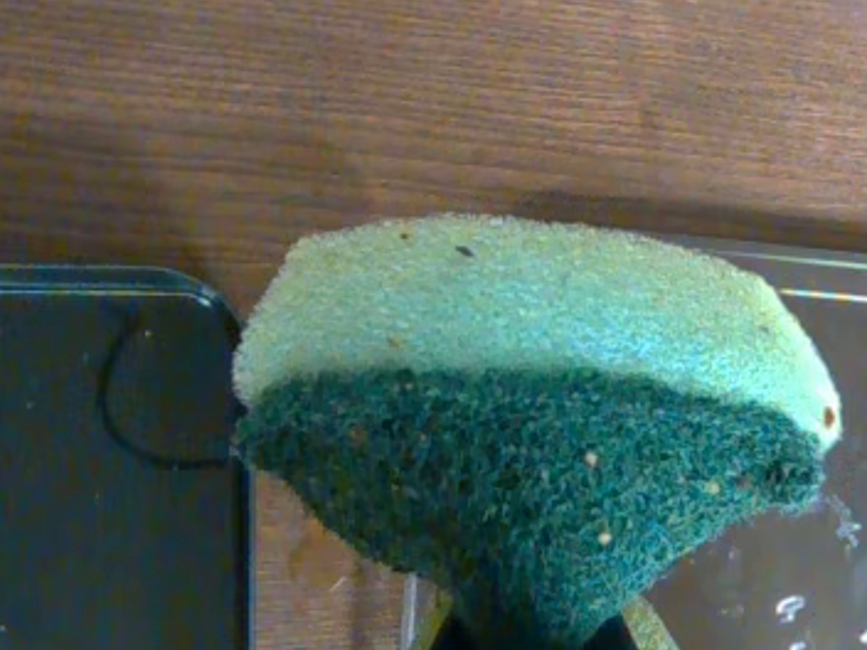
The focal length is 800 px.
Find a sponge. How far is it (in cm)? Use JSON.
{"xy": [535, 392], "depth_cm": 6.8}
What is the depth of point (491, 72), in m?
0.26
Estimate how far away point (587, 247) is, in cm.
7.9
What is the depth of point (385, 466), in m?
0.07
